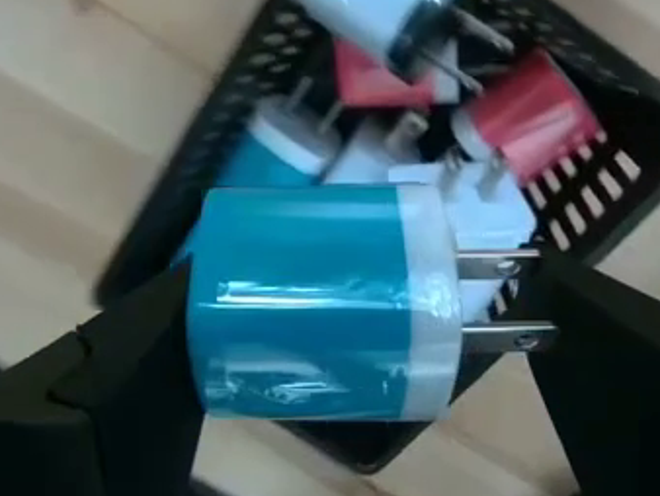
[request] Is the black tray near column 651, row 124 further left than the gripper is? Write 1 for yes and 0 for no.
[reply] 0
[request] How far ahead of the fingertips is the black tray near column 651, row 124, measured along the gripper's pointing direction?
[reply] Looks like 2.5 inches.
